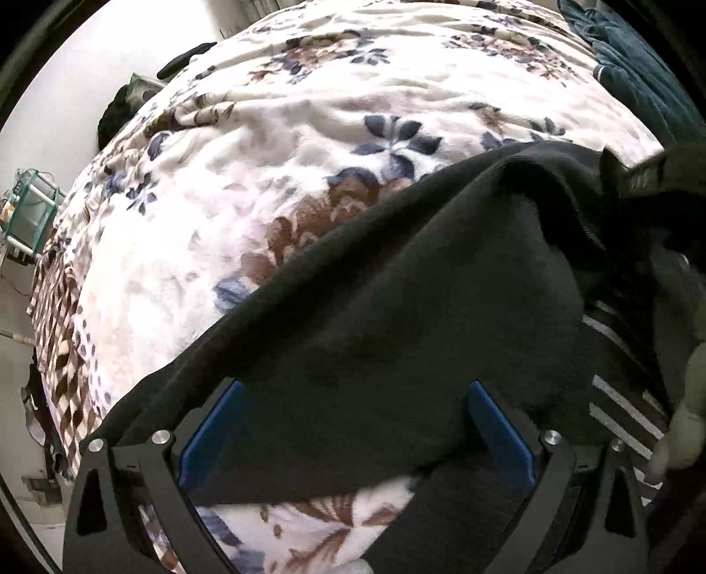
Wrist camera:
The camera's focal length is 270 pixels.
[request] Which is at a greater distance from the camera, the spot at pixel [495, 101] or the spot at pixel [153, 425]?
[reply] The spot at pixel [495, 101]
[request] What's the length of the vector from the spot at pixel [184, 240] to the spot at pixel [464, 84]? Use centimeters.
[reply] About 29.0 cm
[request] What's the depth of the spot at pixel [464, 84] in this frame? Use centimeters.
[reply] About 18.5 cm
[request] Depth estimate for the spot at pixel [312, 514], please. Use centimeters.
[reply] About 11.1 cm
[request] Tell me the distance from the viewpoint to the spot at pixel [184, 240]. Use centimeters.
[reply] About 17.6 cm
